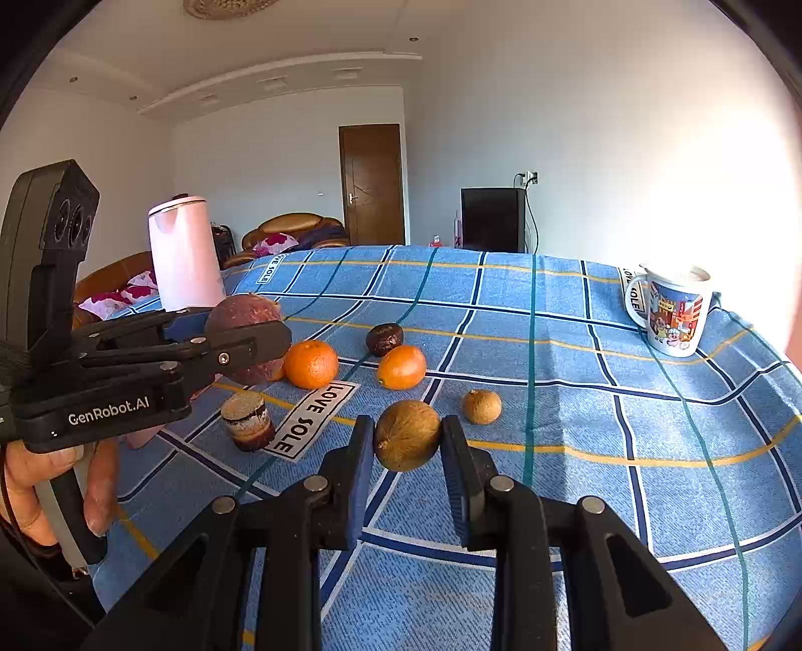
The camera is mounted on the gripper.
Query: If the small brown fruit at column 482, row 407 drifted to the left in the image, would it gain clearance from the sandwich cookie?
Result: No
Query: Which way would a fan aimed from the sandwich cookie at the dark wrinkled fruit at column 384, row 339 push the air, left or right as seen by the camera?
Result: Right
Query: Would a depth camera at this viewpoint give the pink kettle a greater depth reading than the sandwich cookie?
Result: Yes
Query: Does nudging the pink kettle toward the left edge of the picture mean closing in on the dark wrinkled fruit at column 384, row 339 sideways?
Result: No
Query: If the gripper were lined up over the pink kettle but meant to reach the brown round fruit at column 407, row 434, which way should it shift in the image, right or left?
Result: Right
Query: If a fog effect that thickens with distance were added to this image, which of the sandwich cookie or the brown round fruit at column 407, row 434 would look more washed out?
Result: The sandwich cookie
